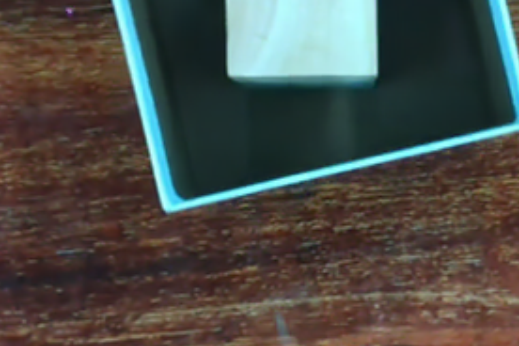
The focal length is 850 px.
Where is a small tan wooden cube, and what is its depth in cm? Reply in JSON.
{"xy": [298, 2], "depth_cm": 33.6}
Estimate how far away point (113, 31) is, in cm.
39.8
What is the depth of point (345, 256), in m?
0.399
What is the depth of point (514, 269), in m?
0.402
